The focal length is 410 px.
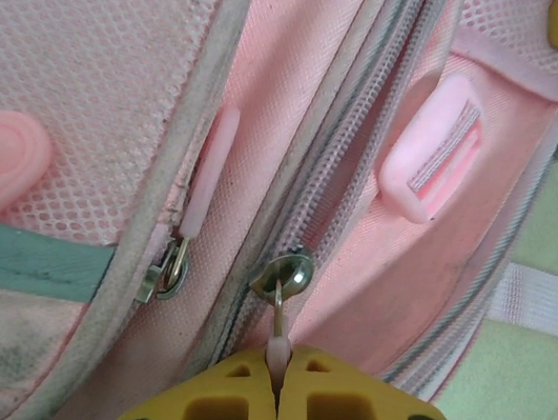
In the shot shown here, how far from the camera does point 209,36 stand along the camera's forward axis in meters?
0.077

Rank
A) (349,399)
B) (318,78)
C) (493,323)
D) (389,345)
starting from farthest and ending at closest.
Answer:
(493,323)
(389,345)
(318,78)
(349,399)

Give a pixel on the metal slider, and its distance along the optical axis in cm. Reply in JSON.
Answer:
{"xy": [286, 275], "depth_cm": 9.0}

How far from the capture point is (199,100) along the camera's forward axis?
0.254 ft

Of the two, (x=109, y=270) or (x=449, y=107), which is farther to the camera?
(x=449, y=107)

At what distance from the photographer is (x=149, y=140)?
7.6 cm

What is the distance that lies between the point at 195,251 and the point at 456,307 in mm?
78

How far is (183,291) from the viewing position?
0.316ft

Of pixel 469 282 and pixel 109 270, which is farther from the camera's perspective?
pixel 469 282

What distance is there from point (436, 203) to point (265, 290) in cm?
5.3

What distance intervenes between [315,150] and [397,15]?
37 millimetres

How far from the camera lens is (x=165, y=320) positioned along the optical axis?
0.318 feet

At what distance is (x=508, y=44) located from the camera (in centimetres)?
12.4

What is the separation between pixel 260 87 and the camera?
97mm

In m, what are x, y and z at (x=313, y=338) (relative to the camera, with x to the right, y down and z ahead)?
(0.010, 0.037, 0.118)

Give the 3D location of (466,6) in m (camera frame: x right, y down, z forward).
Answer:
(0.053, -0.057, 0.117)

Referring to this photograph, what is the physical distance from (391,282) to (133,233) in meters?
0.080

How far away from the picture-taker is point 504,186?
13.0 centimetres
